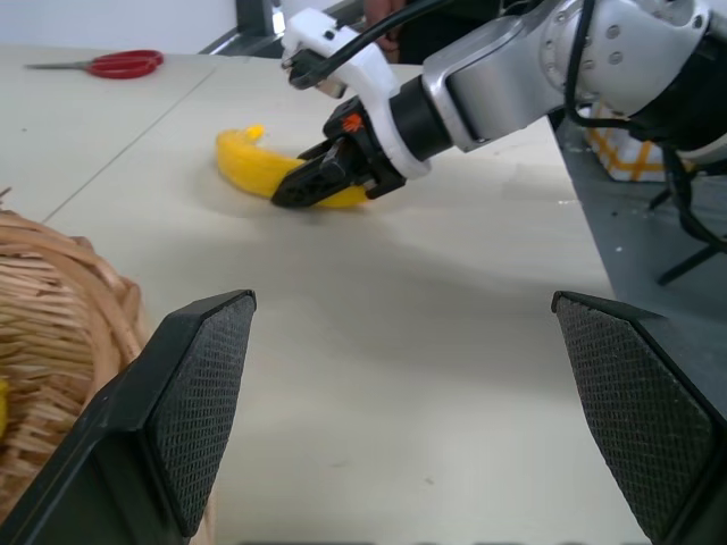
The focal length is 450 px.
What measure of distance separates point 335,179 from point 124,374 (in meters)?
0.229

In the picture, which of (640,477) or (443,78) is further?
(443,78)

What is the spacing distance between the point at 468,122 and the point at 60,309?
0.217 m

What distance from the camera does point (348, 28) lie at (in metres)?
0.256

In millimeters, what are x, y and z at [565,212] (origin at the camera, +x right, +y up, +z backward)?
(149, 45, -332)

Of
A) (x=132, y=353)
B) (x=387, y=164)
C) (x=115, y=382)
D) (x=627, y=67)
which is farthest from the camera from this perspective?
(x=387, y=164)

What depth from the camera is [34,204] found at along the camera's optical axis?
33.4 cm

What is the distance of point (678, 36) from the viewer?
201 mm

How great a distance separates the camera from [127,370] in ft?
0.219

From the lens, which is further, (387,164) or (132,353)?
(387,164)

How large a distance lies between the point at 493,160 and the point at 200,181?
0.245m

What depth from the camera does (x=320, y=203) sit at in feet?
1.057

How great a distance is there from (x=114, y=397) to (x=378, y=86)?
9.31 inches

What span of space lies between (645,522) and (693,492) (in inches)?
0.54

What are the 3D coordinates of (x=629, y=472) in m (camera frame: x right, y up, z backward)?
(0.045, -0.034, -0.075)

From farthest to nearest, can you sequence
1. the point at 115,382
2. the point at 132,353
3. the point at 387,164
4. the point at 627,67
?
the point at 387,164, the point at 627,67, the point at 132,353, the point at 115,382

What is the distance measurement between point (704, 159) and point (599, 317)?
0.214 m

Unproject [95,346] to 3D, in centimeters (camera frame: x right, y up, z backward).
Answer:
(-7.2, -2.0, -12.0)

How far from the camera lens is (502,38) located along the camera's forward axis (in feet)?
0.743

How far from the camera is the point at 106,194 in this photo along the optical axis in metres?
0.344

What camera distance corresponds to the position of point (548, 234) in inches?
12.23

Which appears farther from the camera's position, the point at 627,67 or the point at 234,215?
the point at 234,215

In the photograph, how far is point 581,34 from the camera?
20.4cm
